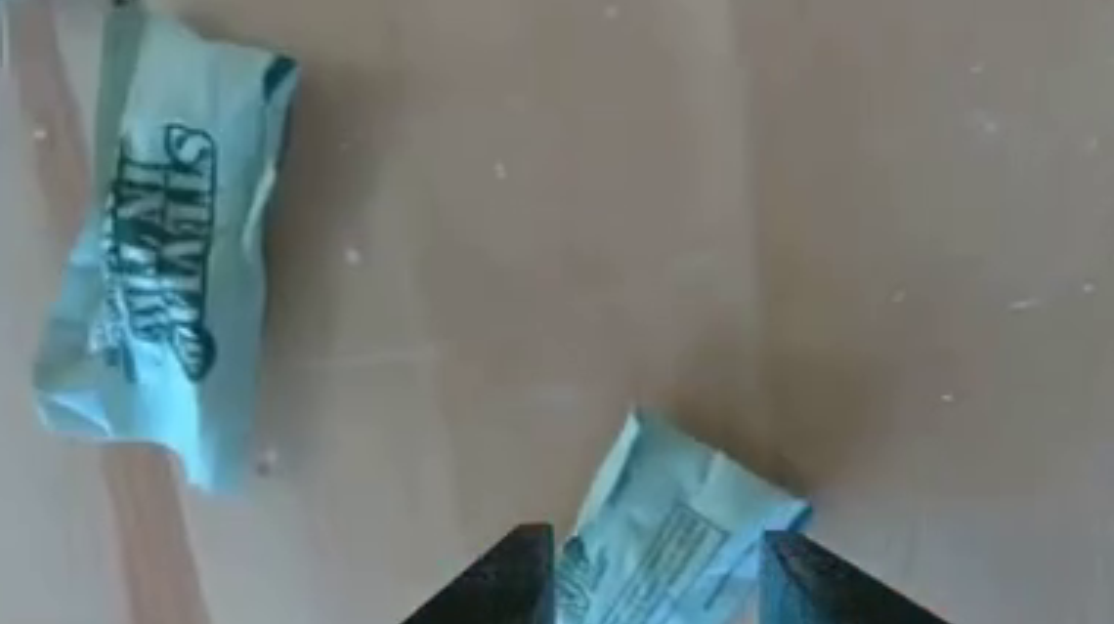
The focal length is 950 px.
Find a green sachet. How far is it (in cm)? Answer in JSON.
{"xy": [156, 317], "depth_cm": 12.5}
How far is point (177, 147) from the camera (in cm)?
12.0
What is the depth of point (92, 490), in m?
0.145
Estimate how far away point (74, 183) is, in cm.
13.3
